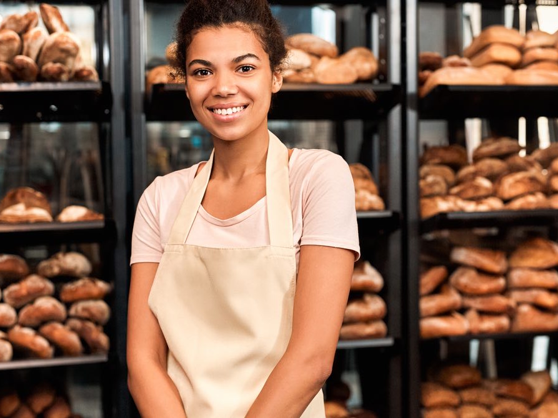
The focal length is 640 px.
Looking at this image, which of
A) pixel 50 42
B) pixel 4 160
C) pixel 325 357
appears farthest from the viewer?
pixel 4 160

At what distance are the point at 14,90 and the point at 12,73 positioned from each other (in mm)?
91

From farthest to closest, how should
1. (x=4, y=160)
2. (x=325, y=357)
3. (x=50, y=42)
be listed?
1. (x=4, y=160)
2. (x=50, y=42)
3. (x=325, y=357)

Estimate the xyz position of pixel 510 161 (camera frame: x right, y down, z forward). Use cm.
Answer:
(88, -18, 245)

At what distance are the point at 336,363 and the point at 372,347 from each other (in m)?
0.29

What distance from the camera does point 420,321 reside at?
7.45 feet

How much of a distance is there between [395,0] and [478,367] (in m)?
1.51

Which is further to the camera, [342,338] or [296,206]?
[342,338]

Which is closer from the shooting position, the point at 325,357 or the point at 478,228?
the point at 325,357

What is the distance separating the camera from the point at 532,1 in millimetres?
2535

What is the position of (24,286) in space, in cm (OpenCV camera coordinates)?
(-85, 26, 211)

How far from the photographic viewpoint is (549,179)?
2450mm

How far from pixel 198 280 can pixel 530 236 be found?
176 cm

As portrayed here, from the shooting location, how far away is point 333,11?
2574 mm

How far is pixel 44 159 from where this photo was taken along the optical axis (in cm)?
242

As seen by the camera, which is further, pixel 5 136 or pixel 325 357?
pixel 5 136

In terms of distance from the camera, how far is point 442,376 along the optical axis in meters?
2.47

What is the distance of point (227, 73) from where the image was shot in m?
1.12

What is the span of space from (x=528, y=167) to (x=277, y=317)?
1.66 meters

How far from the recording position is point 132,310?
3.91ft

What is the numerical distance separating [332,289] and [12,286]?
1.48 metres

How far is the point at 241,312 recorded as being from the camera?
111cm

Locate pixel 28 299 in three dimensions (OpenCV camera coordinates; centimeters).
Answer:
(-84, 30, 212)
